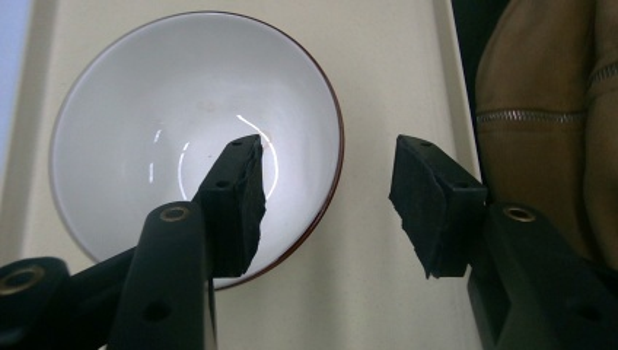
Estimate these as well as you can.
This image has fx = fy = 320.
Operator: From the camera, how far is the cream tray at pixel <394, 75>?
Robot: 7.7 in
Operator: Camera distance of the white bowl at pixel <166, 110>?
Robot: 6.8 in
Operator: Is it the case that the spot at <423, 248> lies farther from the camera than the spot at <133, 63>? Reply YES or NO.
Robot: NO
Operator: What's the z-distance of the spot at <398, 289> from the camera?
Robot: 6.7 in
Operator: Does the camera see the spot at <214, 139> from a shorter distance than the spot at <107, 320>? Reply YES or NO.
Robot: NO
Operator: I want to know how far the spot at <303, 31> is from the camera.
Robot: 8.1 in
